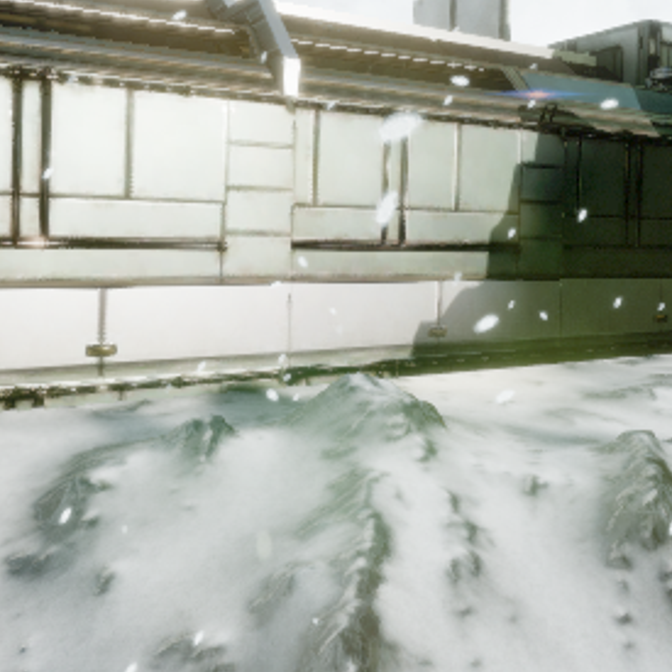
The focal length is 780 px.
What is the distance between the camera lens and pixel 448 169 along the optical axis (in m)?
8.48

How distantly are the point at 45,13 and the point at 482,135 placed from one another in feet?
16.3

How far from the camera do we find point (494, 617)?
418cm

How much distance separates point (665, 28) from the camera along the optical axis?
1233 centimetres

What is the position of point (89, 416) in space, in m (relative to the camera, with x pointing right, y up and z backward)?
(-2.07, -0.63, -6.84)

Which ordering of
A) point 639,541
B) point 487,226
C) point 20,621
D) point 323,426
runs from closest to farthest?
point 20,621, point 639,541, point 323,426, point 487,226

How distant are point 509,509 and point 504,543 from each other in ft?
1.07

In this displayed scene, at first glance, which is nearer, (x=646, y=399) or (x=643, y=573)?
(x=643, y=573)

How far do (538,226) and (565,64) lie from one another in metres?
4.87

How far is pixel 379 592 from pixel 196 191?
4.39 meters

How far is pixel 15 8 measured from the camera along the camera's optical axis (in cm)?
797

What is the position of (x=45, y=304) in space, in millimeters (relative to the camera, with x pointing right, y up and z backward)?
(-2477, 319, -6831)

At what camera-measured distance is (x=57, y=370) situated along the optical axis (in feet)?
22.9

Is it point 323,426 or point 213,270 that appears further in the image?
point 213,270

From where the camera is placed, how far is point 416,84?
8.89 m

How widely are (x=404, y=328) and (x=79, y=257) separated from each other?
11.3ft

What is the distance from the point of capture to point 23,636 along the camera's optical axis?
14.0 feet

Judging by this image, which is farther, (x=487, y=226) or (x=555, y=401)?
(x=487, y=226)

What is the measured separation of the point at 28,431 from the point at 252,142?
3220mm

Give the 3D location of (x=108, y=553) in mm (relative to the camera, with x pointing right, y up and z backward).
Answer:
(-1270, -1185, -4682)

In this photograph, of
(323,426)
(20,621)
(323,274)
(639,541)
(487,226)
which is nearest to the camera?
(20,621)

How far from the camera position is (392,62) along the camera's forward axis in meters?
10.0

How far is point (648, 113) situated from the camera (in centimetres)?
1069
